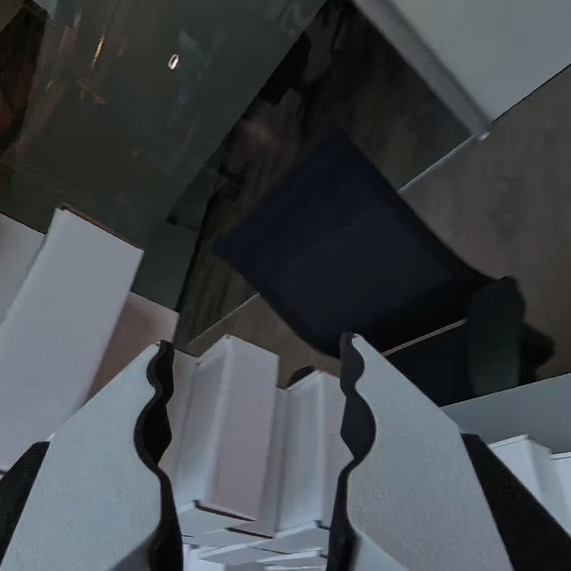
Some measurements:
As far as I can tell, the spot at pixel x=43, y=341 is 21.8 cm from the camera.
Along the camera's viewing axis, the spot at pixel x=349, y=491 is 7.3 cm out.
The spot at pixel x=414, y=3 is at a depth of 201.6 cm.
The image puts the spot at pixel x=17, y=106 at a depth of 485.7 cm.
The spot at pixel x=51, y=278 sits 23.8 cm from the camera.
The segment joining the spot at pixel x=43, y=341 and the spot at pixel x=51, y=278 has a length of 3.8 cm.
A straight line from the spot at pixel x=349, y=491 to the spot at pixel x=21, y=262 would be 27.1 cm long.
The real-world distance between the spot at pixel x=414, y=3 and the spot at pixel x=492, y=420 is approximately 186.2 cm.
